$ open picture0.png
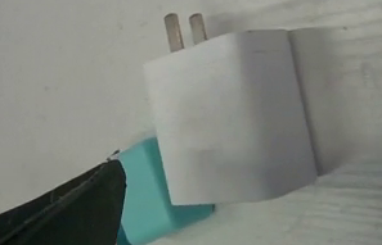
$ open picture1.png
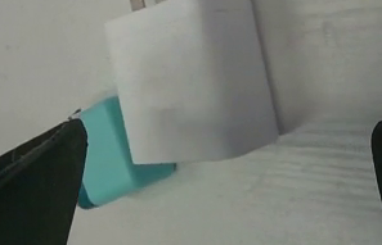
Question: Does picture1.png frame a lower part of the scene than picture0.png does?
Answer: yes

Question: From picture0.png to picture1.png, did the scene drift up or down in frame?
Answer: up

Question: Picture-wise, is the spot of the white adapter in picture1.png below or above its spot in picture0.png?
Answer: above

